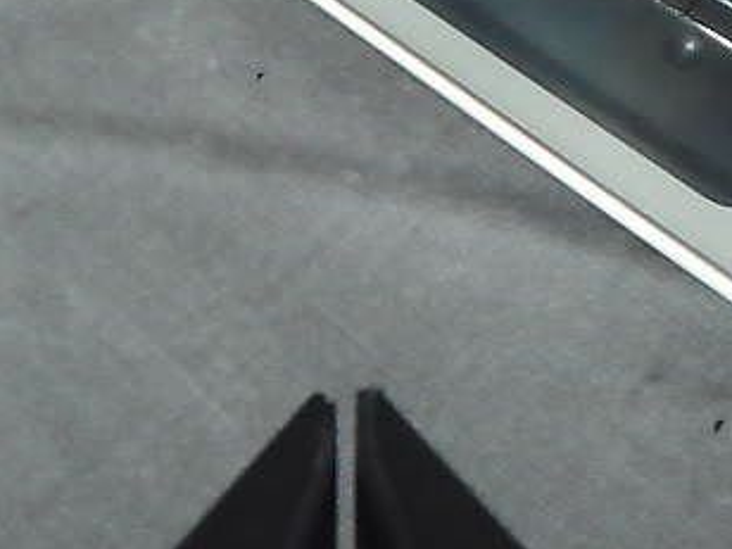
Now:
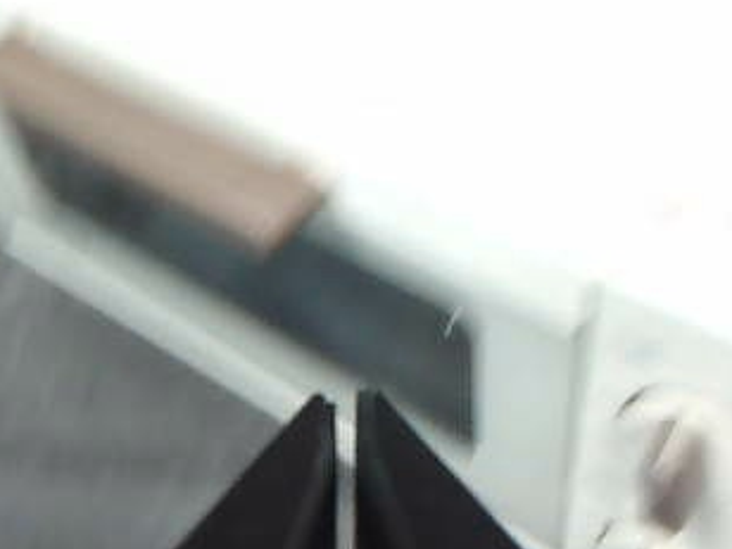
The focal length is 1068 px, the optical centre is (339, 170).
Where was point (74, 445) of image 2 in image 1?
[244, 130]
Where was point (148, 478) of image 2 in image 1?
[325, 175]
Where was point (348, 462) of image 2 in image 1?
[559, 187]
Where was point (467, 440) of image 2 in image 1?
[731, 197]
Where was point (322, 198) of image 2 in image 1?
out of view
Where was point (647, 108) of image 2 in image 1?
out of view
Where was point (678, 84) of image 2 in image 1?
out of view
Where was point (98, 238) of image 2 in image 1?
out of view
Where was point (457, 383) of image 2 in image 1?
out of view
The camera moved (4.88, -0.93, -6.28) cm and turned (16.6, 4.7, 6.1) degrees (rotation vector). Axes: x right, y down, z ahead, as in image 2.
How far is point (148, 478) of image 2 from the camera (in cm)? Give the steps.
Match in image 1: (325, 175)
Lens distortion: small
Without the rotation = (325, 175) rotated by (-16.6, -4.7, -6.1) degrees = (252, 501)
Shift in x = 252 - 148 = 104 px
Pixels from centre = 252 - 339 = -87 px
Depth = (focal length · move right - pixels from centre · move ahead) / shift = (1068 · 4.88 - (-87) · (-6.28)) / 104 = (5211.84 - 546.36) / 104 = 4665.48 / 104 = 44.9 cm
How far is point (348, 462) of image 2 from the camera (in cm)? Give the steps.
Match in image 1: (559, 187)
Lens distortion: small
Without the rotation = (559, 187) rotated by (-16.6, -4.7, -6.1) degrees = (494, 484)
Shift in x = 494 - 348 = 146 px
Pixels from centre = 494 - 339 = 155 px
Depth = (focal length · move right - pixels from centre · move ahead) / shift = (1068 · 4.88 - 155 · (-6.28)) / 146 = (5211.84 - (-973.4)) / 146 = 6185.24 / 146 = 42.4 cm
